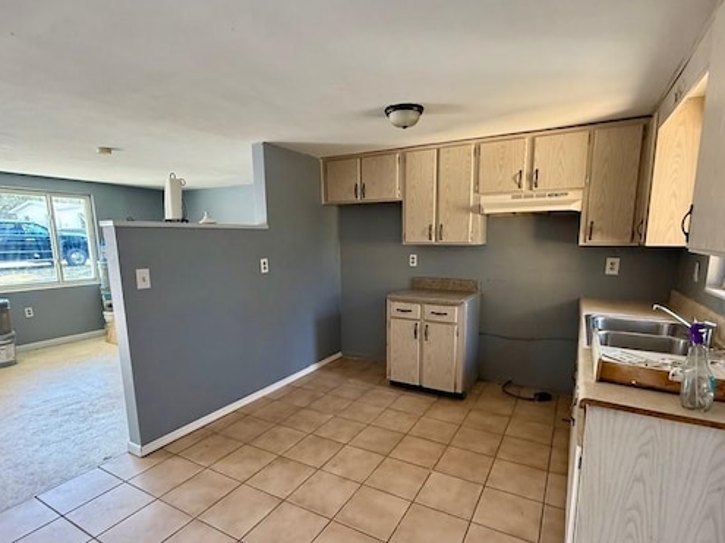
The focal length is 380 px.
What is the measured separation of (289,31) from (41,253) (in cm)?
553

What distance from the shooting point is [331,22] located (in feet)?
4.93

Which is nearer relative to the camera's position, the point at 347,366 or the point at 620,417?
the point at 620,417

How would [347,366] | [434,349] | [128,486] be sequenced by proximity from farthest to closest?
[347,366] → [434,349] → [128,486]

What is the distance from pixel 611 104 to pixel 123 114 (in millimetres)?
3098

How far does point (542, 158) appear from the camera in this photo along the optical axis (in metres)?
2.87

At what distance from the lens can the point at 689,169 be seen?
2058mm

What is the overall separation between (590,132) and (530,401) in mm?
2132

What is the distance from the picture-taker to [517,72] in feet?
6.25

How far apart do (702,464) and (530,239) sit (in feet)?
8.05

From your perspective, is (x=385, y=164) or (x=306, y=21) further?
(x=385, y=164)

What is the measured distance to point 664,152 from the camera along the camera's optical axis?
7.24 feet

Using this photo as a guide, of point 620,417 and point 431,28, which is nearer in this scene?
point 620,417

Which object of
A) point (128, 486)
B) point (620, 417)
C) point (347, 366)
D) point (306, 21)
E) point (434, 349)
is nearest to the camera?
point (620, 417)

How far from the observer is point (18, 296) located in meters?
4.95

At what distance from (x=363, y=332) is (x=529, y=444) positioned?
7.19 ft

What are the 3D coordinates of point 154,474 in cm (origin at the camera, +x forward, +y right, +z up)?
(223, -124, -123)

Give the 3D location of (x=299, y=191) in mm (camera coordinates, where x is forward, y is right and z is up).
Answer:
(3692, -582, 745)

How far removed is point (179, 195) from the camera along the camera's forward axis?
9.45 ft

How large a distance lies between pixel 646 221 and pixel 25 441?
14.7ft

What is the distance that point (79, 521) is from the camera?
1.86 metres

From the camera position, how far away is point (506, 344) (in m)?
3.46

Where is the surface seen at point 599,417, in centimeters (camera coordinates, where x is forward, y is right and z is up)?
(117, 78, -48)
